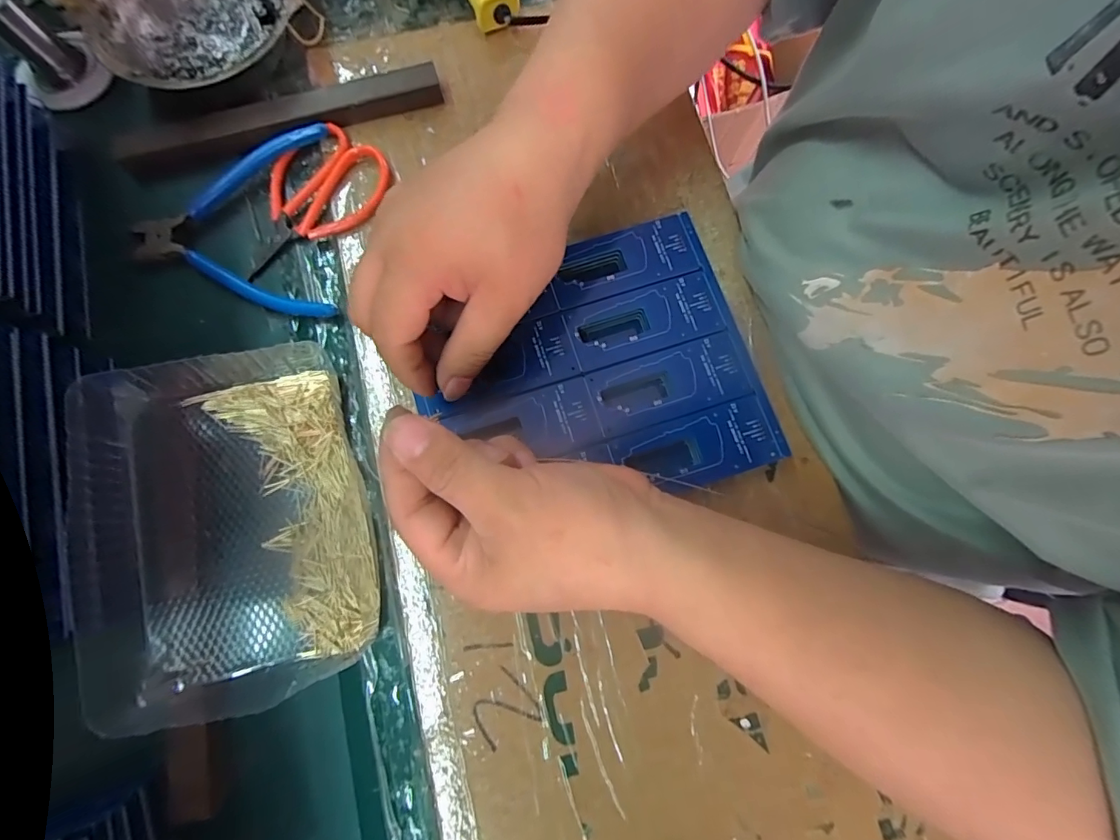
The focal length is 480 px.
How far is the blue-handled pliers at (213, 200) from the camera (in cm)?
30.9
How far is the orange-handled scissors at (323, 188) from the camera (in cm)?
31.7
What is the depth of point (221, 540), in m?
0.242
